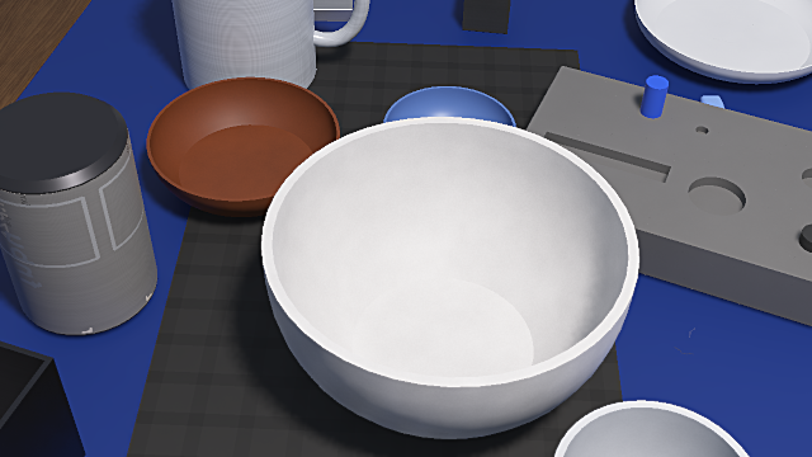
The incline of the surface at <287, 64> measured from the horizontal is 90 deg.
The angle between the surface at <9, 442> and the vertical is 0 deg.
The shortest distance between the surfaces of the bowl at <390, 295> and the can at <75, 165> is 72 millimeters.
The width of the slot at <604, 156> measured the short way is 15 millimeters.
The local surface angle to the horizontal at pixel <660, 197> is 0 deg.
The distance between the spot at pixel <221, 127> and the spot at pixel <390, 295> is 175 millimeters.
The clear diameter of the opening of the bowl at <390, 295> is 166 millimeters.
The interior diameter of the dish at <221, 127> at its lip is 110 millimeters.
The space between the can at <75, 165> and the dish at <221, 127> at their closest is 28 millimeters.
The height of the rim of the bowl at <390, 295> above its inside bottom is 81 millimeters.
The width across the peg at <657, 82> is 13 millimeters.
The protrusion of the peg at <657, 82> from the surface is 22 millimeters.
